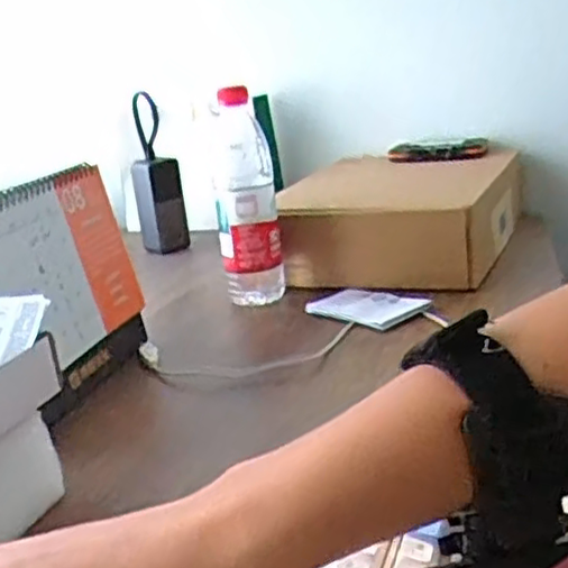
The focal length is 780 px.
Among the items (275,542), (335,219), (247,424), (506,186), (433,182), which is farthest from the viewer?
(433,182)

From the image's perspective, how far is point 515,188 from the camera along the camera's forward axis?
1.01 metres

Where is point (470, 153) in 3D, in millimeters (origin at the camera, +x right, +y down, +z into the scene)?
(267, -187, 1137)

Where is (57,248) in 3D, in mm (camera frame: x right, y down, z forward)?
(-190, -30, 646)

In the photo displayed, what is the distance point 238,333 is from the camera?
0.80 meters

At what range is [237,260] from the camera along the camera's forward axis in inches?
33.20

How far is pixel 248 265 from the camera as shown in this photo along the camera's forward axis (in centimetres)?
84.2

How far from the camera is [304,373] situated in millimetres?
670

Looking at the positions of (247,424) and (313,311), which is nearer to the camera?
(247,424)

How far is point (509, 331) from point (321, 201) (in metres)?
0.90

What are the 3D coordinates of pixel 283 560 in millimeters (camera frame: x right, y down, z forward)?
(0, 84, 234)

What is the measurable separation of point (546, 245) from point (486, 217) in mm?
87

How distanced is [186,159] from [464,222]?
639 mm

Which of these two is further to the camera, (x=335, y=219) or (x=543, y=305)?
(x=335, y=219)

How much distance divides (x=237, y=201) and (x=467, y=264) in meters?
0.26

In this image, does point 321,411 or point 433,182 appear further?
point 433,182

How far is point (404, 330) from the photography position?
75.1 cm

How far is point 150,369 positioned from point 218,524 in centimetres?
47.0

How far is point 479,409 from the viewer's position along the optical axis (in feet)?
0.83

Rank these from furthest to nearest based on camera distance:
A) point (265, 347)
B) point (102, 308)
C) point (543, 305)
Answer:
point (265, 347)
point (102, 308)
point (543, 305)

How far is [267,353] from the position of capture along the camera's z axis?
29.48 inches

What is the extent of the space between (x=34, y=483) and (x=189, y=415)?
6.10 inches

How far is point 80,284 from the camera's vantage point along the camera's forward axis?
0.67m
